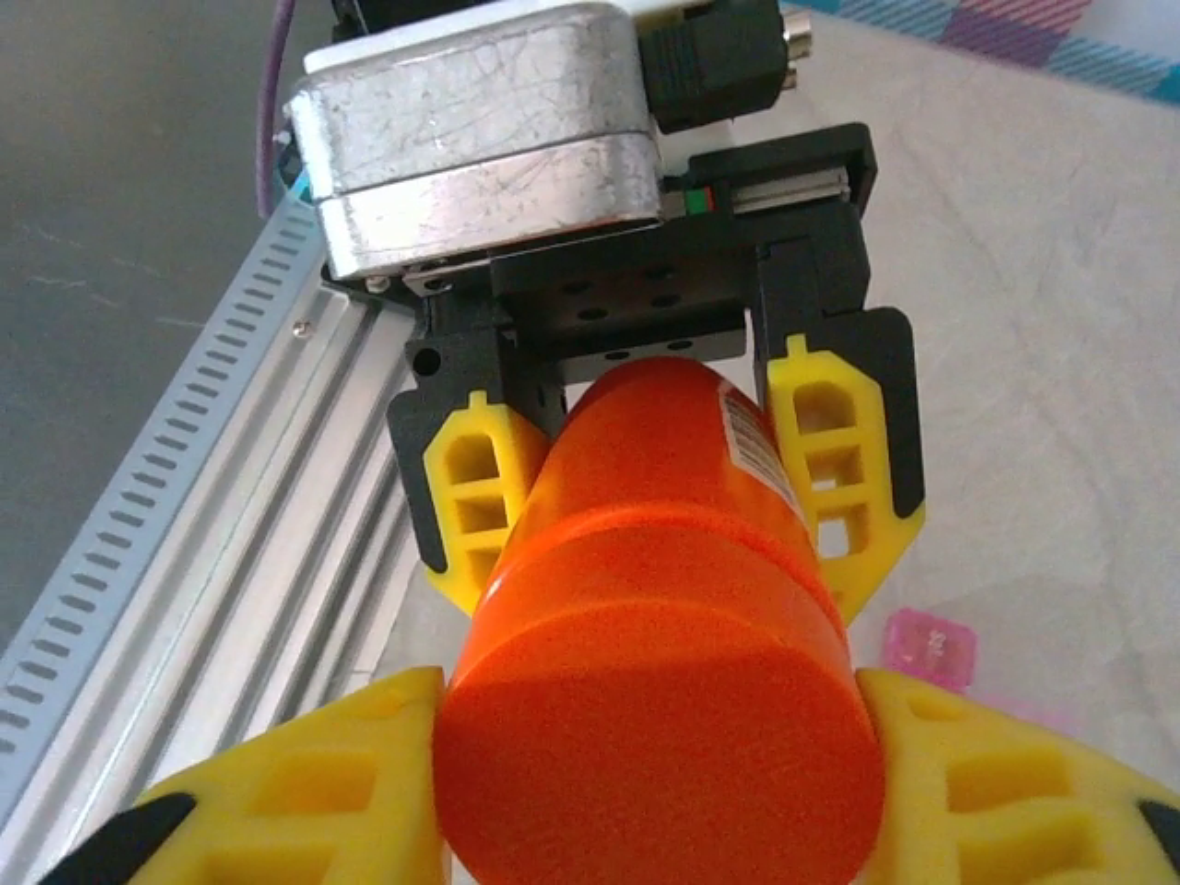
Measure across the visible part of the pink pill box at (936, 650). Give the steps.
Actual span ≈ 4.2 cm
Edges: (884, 632), (974, 663)
Span in the image = sqrt((974 - 884)^2 + (663 - 632)^2) = 95 px
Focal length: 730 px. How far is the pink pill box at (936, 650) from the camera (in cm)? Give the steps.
Depth = focal length * actual span / span in the image = 730 * 4.2 / 95 = 32.3 cm
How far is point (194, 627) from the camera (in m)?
0.35
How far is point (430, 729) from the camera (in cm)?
7.5
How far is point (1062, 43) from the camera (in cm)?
57.1
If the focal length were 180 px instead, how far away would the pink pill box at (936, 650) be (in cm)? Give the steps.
Depth = focal length * actual span / span in the image = 180 * 4.2 / 95 = 8.0 cm
